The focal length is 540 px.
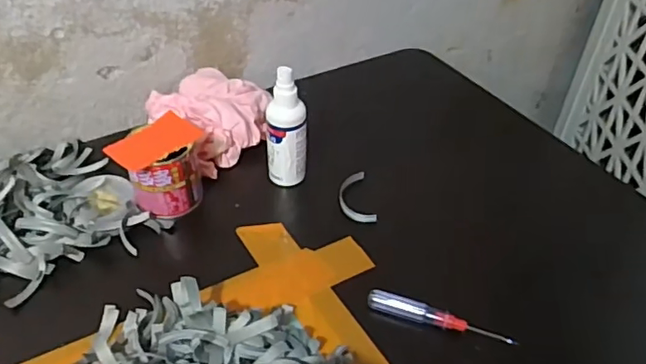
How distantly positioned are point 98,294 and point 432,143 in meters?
0.479

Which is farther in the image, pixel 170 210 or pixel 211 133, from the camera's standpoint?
pixel 211 133

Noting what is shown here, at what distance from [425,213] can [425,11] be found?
0.296 metres

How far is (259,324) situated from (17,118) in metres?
0.363

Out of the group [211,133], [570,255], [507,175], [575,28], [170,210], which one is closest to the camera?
[170,210]

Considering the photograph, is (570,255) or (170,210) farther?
(570,255)

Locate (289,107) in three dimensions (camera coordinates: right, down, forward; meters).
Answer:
(-0.032, -0.071, 0.513)

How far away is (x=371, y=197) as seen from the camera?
79.0 cm

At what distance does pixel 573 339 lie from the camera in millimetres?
632

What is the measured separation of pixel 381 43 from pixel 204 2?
287mm

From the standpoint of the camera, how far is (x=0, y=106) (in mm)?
548

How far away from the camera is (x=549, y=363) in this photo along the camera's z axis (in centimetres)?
65.7

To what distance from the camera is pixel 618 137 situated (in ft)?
2.722

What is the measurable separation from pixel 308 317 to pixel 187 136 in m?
0.204

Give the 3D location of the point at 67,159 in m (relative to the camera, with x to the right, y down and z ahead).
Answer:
(-0.277, -0.024, 0.587)

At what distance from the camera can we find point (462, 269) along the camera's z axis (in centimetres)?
75.0

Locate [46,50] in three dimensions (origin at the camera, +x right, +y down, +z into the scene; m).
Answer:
(-0.277, -0.131, 0.540)

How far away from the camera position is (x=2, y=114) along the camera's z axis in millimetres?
553

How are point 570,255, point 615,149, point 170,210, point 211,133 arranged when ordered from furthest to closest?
point 615,149 > point 570,255 > point 211,133 > point 170,210

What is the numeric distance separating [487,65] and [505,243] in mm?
364

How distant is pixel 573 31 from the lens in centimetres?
100.4

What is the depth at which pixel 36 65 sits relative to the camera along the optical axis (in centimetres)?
54.3

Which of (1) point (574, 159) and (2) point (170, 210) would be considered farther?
(1) point (574, 159)
